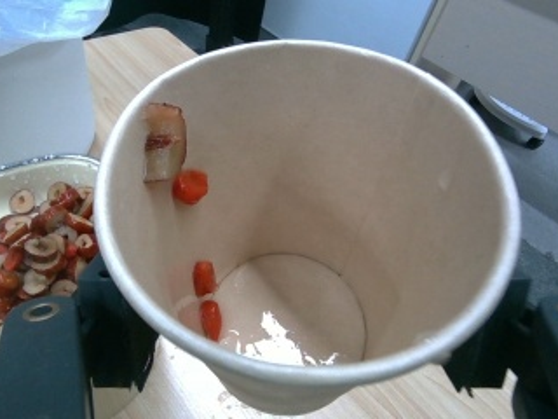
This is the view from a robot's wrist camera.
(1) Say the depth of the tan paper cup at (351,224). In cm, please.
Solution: I'd say 14.1 centimeters.
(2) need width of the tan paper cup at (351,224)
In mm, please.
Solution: I'd say 72 millimeters.
